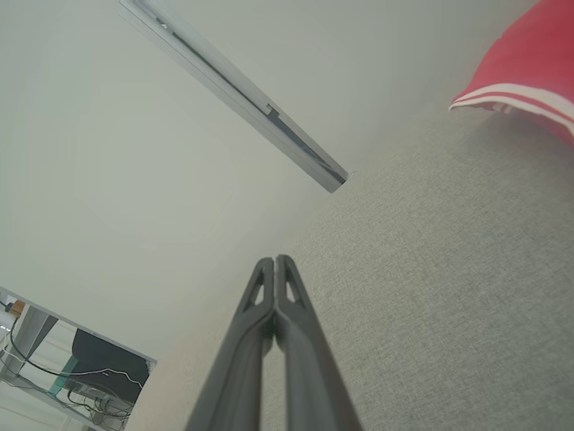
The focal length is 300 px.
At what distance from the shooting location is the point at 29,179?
783 mm

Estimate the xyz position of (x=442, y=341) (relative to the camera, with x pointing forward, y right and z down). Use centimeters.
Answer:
(18.5, 9.9, 8.0)

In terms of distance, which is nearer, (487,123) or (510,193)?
(510,193)

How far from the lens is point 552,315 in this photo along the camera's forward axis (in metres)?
0.15

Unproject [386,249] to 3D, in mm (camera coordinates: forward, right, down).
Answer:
(276, 92, 32)

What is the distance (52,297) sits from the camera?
0.99 m

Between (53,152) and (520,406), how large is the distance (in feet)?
3.26

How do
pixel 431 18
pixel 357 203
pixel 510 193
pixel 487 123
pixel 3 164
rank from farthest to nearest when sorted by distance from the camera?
pixel 3 164, pixel 431 18, pixel 357 203, pixel 487 123, pixel 510 193

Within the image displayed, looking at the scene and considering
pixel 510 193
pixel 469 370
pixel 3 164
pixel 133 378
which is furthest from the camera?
pixel 133 378

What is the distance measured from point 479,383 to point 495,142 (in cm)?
19.8

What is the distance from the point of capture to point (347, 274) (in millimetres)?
297

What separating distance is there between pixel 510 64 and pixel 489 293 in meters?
0.17

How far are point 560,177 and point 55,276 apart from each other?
1257mm

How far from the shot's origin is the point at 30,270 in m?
0.94

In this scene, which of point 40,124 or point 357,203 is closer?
point 357,203

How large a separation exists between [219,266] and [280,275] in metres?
0.86

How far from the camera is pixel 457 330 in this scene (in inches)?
7.18

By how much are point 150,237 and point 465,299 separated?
0.87 meters

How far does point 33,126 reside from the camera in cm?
71.9

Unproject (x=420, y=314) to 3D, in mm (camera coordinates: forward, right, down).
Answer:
(208, 94, 70)

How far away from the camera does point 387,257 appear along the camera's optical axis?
0.881ft

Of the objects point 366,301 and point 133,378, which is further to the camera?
point 133,378

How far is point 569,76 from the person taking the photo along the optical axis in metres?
0.18
